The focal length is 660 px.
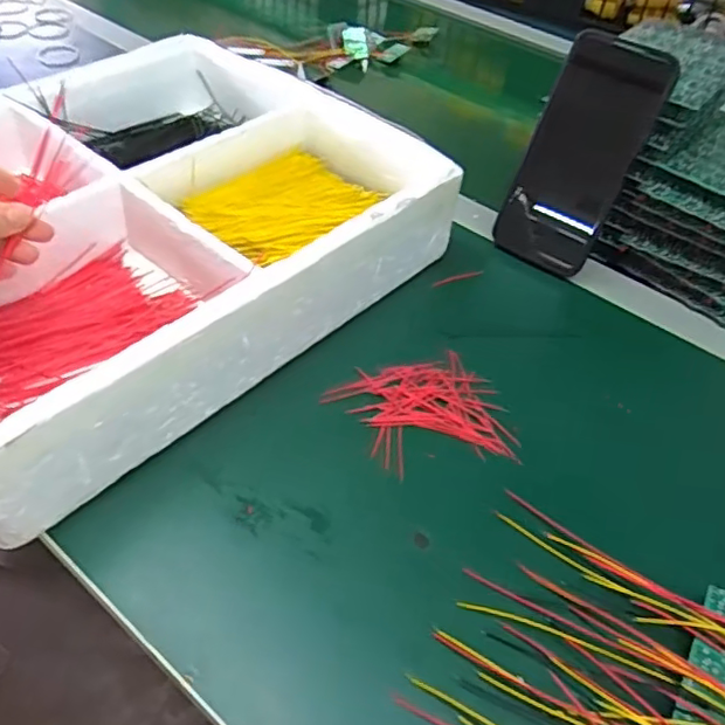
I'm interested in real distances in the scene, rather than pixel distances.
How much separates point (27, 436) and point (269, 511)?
5.12 inches

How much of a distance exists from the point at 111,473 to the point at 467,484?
0.200 m

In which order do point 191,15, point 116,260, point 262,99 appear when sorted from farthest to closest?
point 191,15
point 262,99
point 116,260

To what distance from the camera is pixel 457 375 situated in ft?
1.463

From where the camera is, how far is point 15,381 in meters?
0.388

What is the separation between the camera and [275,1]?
48.17 inches

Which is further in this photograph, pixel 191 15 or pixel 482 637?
pixel 191 15

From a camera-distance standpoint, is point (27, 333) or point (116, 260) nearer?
point (27, 333)

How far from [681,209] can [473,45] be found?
73.8 centimetres

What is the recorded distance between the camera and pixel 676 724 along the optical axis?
11.64 inches

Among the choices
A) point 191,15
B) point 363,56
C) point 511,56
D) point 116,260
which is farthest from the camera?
point 191,15

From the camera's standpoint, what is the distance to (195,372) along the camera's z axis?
37.1cm

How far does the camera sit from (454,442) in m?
0.409

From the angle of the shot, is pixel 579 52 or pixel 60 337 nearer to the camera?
pixel 60 337

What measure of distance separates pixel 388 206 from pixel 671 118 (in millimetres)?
232

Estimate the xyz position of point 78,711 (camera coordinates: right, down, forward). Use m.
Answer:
(-0.412, 0.507, 0.962)

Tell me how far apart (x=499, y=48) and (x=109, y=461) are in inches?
38.96

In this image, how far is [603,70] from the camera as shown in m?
0.479

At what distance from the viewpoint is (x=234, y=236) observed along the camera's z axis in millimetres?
456

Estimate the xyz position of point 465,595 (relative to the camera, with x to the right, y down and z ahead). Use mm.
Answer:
(54, 121, 343)

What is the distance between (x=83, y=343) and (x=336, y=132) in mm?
274

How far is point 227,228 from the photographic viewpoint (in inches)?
18.26

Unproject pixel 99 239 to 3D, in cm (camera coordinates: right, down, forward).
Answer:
(-18.2, -8.5, 45.8)
